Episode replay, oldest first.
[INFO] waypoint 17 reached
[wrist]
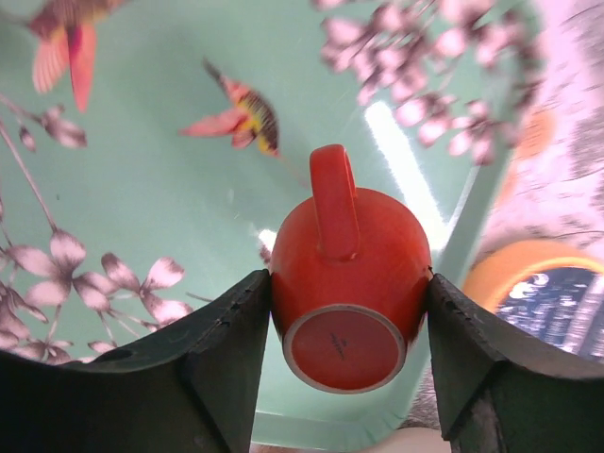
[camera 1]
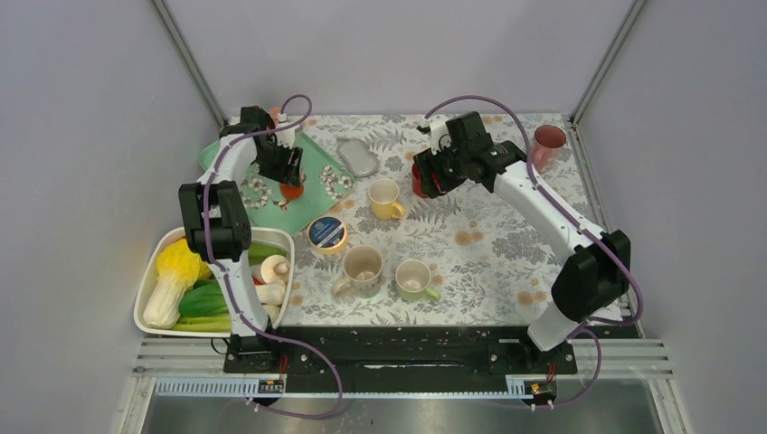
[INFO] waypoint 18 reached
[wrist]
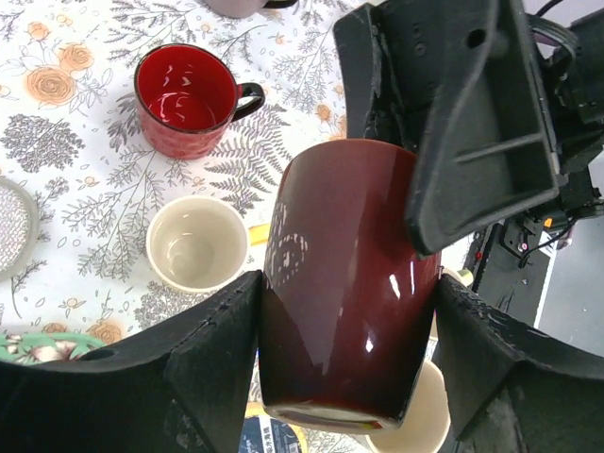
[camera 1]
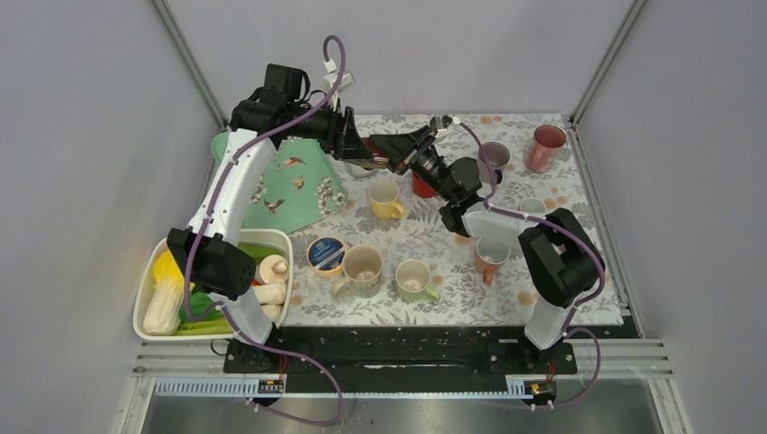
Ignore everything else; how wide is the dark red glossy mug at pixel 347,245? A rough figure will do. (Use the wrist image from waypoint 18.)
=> 5 cm
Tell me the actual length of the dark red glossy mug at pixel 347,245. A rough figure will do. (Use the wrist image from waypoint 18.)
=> 9 cm
